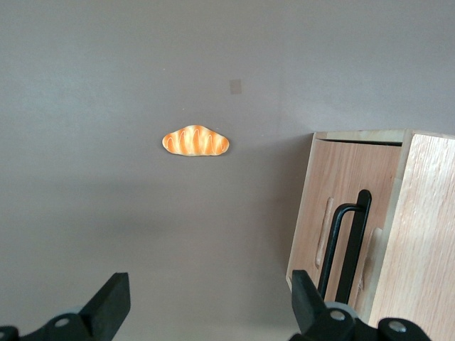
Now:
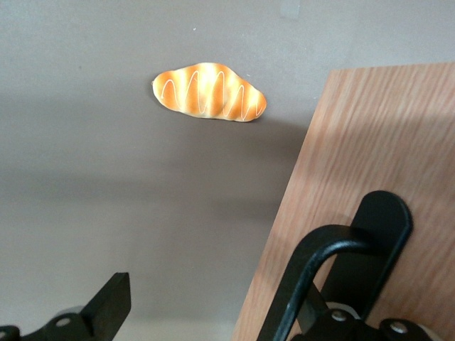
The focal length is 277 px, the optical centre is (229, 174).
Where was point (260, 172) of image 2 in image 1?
[235, 186]
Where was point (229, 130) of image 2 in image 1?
[209, 161]
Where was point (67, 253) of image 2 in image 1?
[123, 246]
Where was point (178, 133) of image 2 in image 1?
[180, 167]
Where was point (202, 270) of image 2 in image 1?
[207, 257]
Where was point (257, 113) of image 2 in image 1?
[222, 149]
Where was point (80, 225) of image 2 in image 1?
[130, 227]
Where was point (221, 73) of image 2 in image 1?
[197, 130]
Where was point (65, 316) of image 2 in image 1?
on the gripper
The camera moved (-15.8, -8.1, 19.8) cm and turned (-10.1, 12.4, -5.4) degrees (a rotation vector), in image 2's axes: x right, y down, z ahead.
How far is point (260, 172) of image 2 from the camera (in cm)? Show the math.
Match in image 1: (235, 186)
Lens distortion: small
Corrected for the turn = (235, 186) rotated by (10.1, -12.4, 5.4) degrees = (175, 134)
Shift in x = 175 − 260 = -85 px
Pixels from centre = 175 − 229 = -54 px
Depth = (focal length × move right − pixels from centre × move ahead) / shift = (277 × (-15.8) − (-54) × 19.8) / (-85) = (-4376.6 − (-1069.2)) / (-85) = -3307.4 / (-85) = 38.9 cm
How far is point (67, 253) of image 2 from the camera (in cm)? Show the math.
Match in image 1: (123, 246)
Lens distortion: small
Corrected for the turn = (123, 246) rotated by (10.1, -12.4, 5.4) degrees = (46, 187)
Shift in y = 187 − 253 = -66 px
Pixels from centre = 187 − 174 = 13 px
Depth = (focal length × move down − pixels from centre × move ahead) / shift = (277 × (-8.1) − 13 × 19.8) / (-66) = (-2243.7 − 257.4) / (-66) = -2501.1 / (-66) = 37.9 cm
